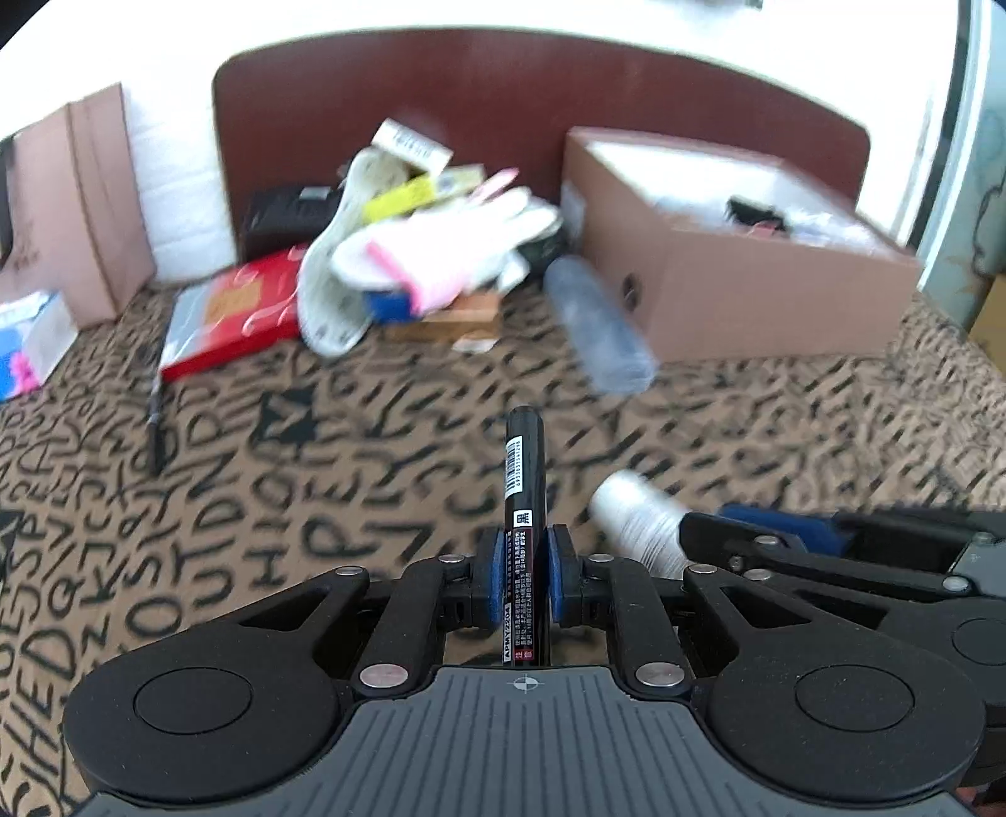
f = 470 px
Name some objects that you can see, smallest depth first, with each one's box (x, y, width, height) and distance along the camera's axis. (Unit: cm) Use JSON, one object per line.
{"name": "black pen", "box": [502, 406, 48, 261], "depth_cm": 12.8}
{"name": "white plastic cylinder", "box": [590, 470, 101, 109], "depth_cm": 19.8}
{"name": "black pen", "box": [146, 368, 17, 109], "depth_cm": 23.8}
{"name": "brown cardboard box", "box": [563, 128, 357, 233], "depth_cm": 29.6}
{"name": "clear plastic bottle", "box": [544, 256, 114, 138], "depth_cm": 30.8}
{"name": "yellow box", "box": [363, 165, 122, 59], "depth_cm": 31.3}
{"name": "red box", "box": [160, 246, 146, 135], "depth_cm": 31.5}
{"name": "white shoe insole", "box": [297, 148, 112, 209], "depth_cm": 32.7}
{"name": "brown cardboard box", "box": [382, 292, 120, 51], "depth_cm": 32.7}

